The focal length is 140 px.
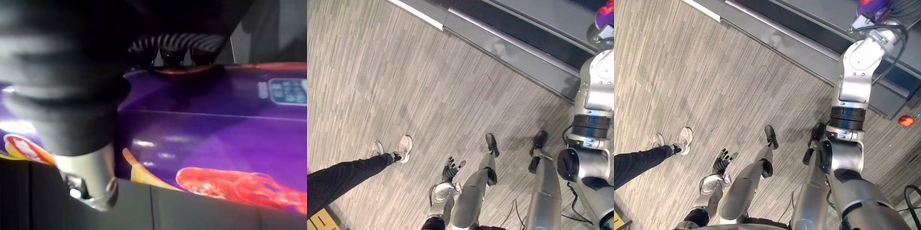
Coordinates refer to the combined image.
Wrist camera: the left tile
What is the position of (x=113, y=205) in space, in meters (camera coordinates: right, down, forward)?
(-0.022, 0.051, 0.087)

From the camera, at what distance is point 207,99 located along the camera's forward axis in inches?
2.80

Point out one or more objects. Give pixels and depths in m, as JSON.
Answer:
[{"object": "purple chips", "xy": [216, 134], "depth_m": 0.065}]

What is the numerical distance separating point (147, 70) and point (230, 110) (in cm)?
5.5

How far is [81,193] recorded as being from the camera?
72 millimetres

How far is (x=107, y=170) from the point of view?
7.3cm

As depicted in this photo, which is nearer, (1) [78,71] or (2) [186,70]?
(1) [78,71]

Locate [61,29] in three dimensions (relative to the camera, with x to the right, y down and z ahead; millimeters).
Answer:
(-24, -25, 39)

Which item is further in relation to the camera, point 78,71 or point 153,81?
point 153,81

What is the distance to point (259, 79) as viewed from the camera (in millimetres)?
72

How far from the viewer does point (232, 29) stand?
0.069 m

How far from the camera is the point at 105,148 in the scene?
0.067m

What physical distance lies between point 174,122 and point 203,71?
0.126ft

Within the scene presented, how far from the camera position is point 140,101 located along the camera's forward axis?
0.078m

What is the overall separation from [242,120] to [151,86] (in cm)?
4.8

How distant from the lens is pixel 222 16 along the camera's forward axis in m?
0.062

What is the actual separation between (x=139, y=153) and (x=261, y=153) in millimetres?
54
